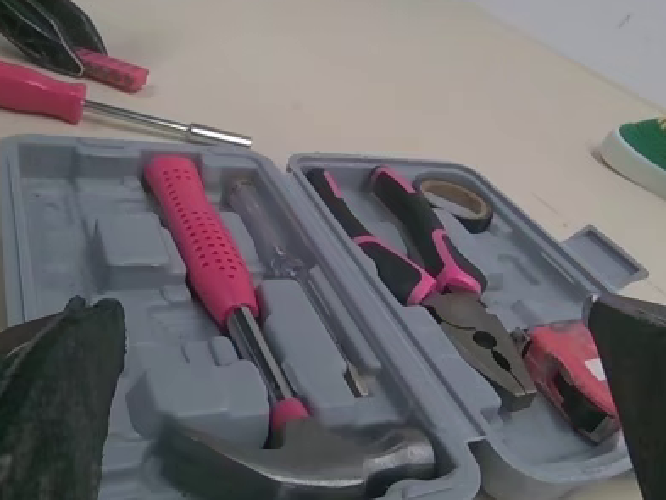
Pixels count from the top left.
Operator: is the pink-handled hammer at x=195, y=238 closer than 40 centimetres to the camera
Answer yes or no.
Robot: Yes.
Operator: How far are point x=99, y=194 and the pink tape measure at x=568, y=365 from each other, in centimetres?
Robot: About 19.7 centimetres.
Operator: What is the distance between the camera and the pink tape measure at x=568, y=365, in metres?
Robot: About 0.243 metres.
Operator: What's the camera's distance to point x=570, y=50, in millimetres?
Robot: About 821 millimetres.
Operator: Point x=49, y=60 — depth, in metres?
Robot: About 0.375 metres.
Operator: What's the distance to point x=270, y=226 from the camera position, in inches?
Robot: About 11.1 inches.
